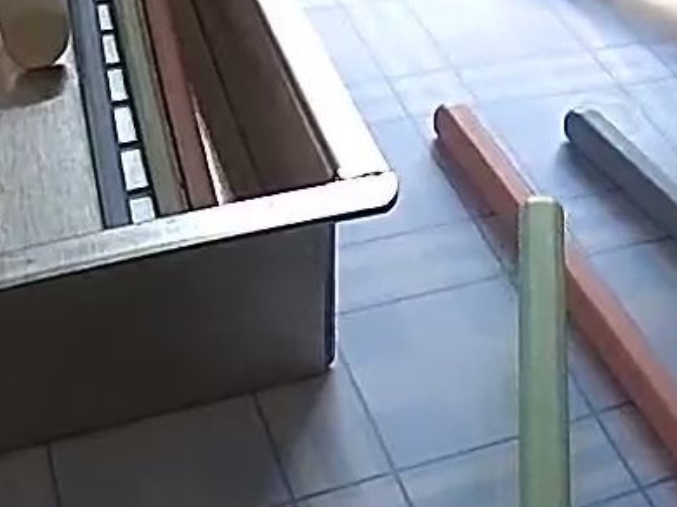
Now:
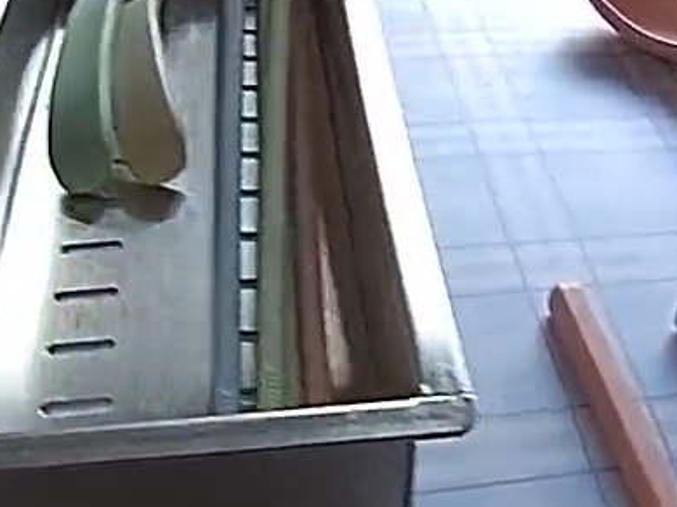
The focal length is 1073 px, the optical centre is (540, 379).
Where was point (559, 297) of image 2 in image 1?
[445, 116]
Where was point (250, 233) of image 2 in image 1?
[122, 100]
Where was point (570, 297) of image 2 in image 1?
[456, 114]
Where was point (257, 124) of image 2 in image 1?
[110, 5]
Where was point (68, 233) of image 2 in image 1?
out of view
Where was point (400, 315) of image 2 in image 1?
[296, 118]
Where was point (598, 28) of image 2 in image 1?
out of view
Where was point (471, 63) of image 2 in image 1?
out of view
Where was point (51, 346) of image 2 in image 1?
out of view
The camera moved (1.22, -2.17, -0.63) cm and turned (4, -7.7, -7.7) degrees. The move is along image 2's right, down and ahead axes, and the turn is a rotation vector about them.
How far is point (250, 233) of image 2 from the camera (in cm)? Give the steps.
In image 1: (122, 100)
Lens distortion: too large to triangulate
Depth ≈ 23.1 cm
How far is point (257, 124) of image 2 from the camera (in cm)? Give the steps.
In image 1: (110, 5)
Lens distortion: too large to triangulate
Depth ≈ 25.9 cm
